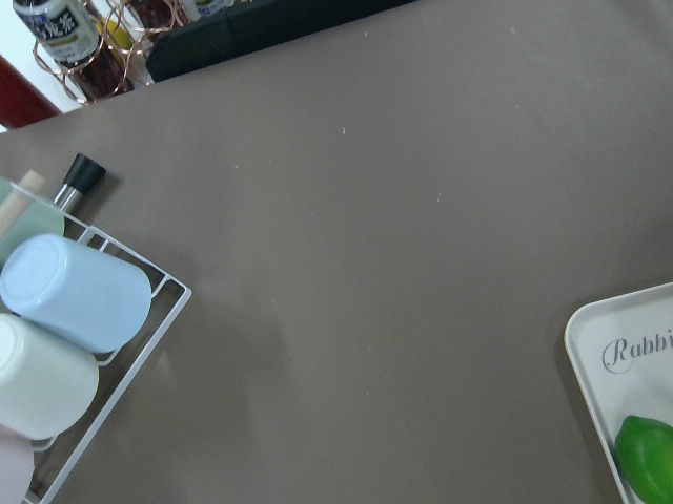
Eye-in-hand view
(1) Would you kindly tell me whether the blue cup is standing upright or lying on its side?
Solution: Lying on its side
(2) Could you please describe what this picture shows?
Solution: A grey-brown tabletop is seen from above, with pastel cups in a white wire rack on the left, bottles in a copper-coloured wire holder at the top left, and a white tray holding a green lime-like item at the lower right.
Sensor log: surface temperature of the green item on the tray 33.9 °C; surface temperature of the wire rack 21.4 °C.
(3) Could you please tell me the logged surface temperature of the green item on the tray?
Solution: The logged surface temperature of the green item is 33.9 °C.
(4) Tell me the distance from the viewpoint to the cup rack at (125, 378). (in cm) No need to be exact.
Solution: approximately 45 centimetres
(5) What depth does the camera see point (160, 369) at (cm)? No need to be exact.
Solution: approximately 45 centimetres
